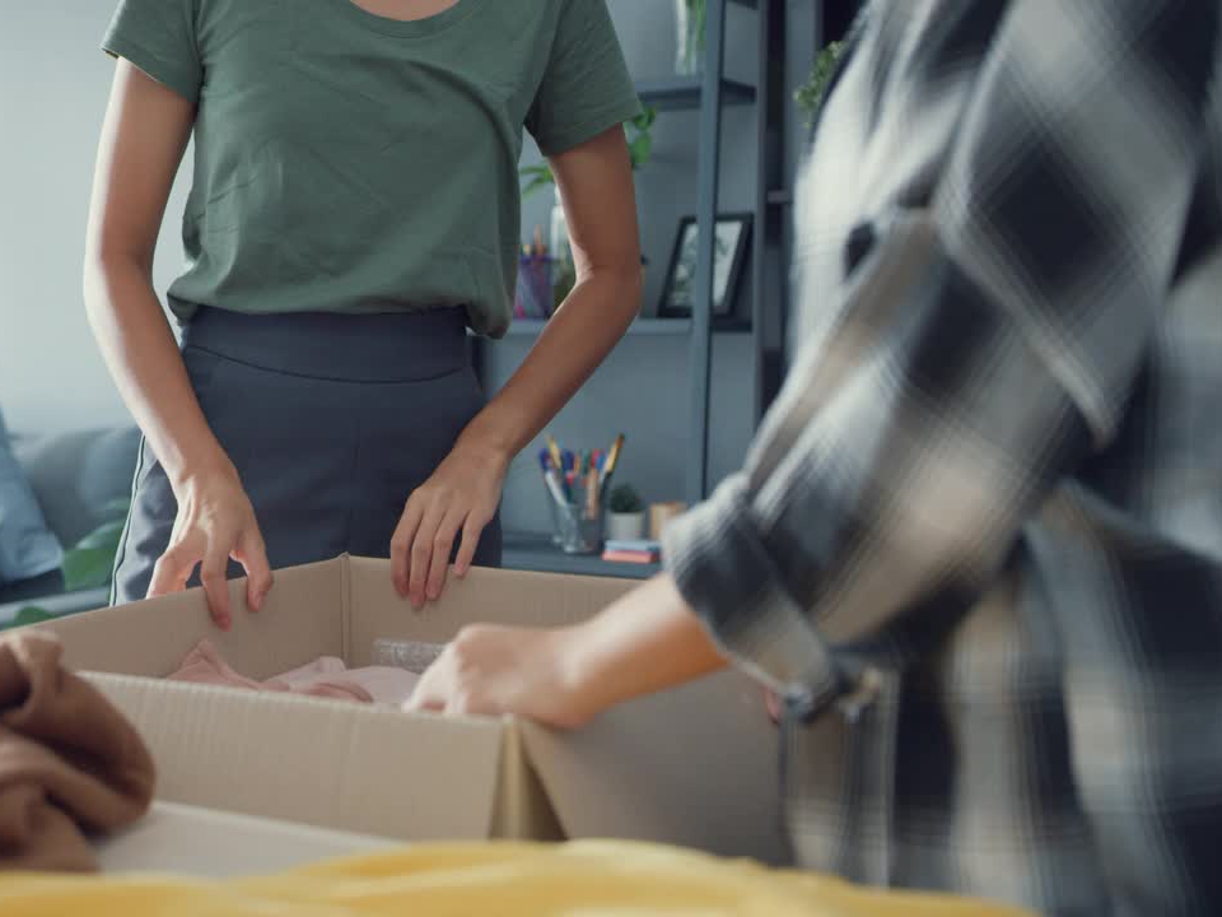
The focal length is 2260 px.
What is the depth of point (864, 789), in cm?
131.0
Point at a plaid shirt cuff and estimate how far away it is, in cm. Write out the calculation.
Location: (750, 603)
Opposite edges: (691, 511), (821, 710)
Apparent size = √((821 - 691)² + (710 - 511)²) = 238 px
Actual size ≈ 13.5 cm
Distance = focal length · actual size / apparent size = 2260 · 13.5 / 238 = 128.2 cm
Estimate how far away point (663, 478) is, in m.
3.98
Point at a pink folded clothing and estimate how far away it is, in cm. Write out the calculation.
Location: (304, 679)
Opposite edges: (177, 669), (413, 685)
Apparent size = √((413 - 177)² + (685 - 669)²) = 237 px
Actual size ≈ 18.5 cm
Distance = focal length · actual size / apparent size = 2260 · 18.5 / 237 = 176.4 cm
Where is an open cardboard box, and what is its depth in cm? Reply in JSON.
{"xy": [418, 753], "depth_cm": 132.9}
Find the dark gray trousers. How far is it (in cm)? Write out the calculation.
Location: (315, 429)
Opposite edges: (129, 517), (467, 358)
Apparent size = √((467 - 129)² + (517 - 358)²) = 374 px
Actual size ≈ 33.6 cm
Distance = focal length · actual size / apparent size = 2260 · 33.6 / 374 = 203.0 cm
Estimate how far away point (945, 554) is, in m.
1.25
